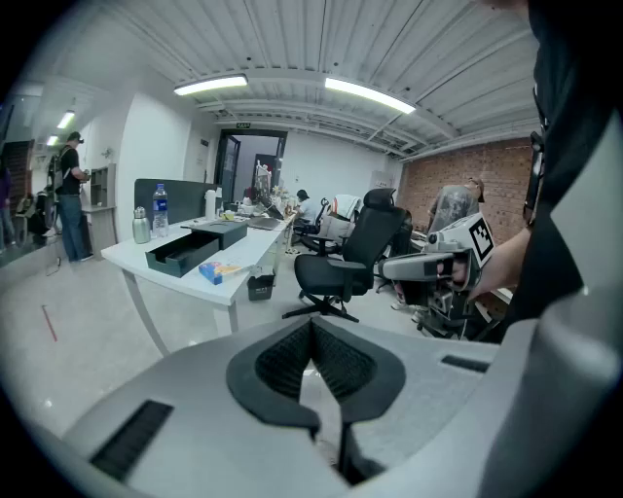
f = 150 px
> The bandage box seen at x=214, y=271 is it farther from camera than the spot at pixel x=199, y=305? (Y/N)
N
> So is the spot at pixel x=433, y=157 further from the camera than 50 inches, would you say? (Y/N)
Y
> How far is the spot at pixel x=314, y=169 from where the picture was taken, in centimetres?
341.0
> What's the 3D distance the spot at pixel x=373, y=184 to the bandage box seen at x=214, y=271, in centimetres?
402.8
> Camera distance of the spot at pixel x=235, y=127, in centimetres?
301.3
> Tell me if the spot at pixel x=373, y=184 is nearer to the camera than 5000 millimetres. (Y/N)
Y
